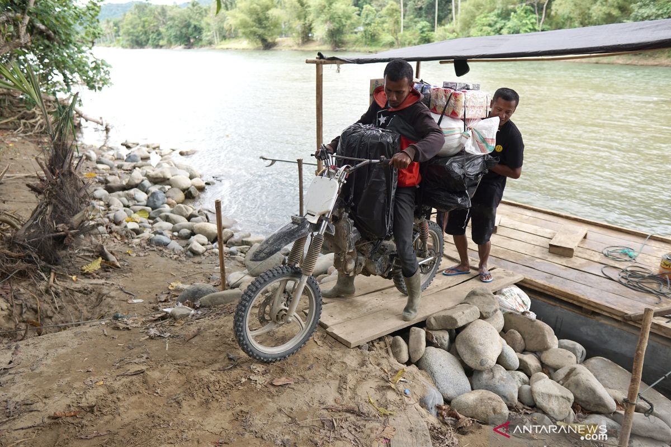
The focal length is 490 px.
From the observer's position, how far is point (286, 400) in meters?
2.99

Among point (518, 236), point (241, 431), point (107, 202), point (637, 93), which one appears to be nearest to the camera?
point (241, 431)

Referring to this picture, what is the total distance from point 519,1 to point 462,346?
38.8m

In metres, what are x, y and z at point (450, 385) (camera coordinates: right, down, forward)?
(0.85, 1.20, 3.60)

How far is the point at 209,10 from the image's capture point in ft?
220

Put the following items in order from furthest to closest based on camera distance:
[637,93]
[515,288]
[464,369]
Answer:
[637,93], [515,288], [464,369]

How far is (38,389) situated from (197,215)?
6.24 metres

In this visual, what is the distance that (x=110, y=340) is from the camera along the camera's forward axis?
3.82 meters

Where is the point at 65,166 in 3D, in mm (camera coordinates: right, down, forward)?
(-2848, -605, 5133)

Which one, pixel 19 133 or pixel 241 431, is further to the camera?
pixel 19 133

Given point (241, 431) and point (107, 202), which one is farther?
point (107, 202)

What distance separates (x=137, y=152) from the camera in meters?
13.5

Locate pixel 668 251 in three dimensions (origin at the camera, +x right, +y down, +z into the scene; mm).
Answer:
(3727, 310, 5441)

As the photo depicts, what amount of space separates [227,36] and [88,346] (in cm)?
6049

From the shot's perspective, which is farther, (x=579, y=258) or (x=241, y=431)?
(x=579, y=258)

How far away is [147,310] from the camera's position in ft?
16.3

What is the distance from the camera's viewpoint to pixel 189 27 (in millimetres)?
64938

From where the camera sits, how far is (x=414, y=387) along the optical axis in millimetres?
3365

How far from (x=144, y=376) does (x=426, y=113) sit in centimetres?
255

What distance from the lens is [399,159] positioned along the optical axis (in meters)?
3.03

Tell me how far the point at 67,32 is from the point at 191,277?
661 cm

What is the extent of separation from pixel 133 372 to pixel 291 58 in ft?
115

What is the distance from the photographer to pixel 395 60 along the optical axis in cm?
319
